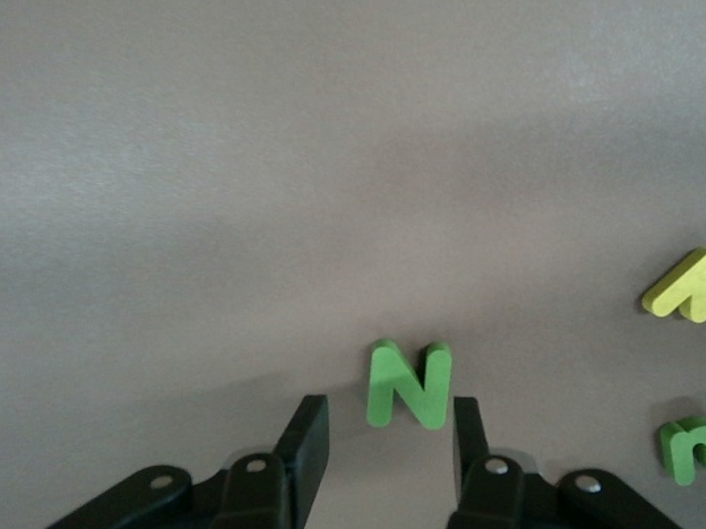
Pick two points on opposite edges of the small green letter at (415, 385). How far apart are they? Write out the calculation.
True size ≈ 2.9 cm
Edge pixels: (370, 382), (449, 388)
Size in the image = √((449 - 370)² + (388 - 382)²) = 79 px
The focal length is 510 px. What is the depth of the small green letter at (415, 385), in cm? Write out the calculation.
Depth = focal length × true size / size in the image = 510 × 2.9 / 79 = 18.7 cm
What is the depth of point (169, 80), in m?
0.172
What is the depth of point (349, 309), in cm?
19.0
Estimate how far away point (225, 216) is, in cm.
18.1
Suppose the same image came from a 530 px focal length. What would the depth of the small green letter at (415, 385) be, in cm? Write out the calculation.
Depth = focal length × true size / size in the image = 530 × 2.9 / 79 = 19.5 cm
